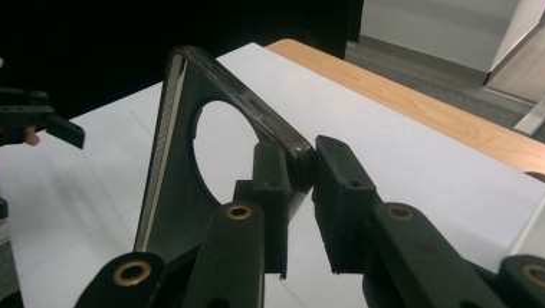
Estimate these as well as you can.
the surface at x=69, y=74 distance from viewpoint:
85.6 cm
range to the case at pixel x=181, y=192:
16.6 cm
which farther the surface at x=38, y=190 vs the surface at x=249, y=212:
The surface at x=38, y=190
range to the surface at x=291, y=94:
52.6 cm
the surface at x=220, y=239 observed depth:
6.2 cm
the surface at x=358, y=108 camera range:
48.4 cm
dist the surface at x=38, y=190 to the case at pixel x=181, y=192:
35.9 cm
depth at the surface at x=167, y=218:
17.7 cm
